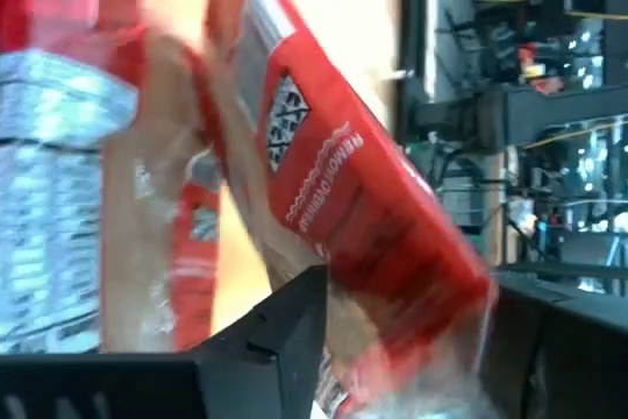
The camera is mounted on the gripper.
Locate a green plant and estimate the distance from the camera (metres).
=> This photo doesn't show any green plant.
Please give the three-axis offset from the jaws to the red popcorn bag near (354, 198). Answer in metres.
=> 0.008 meters left, 0.027 meters up and 0.009 meters back.
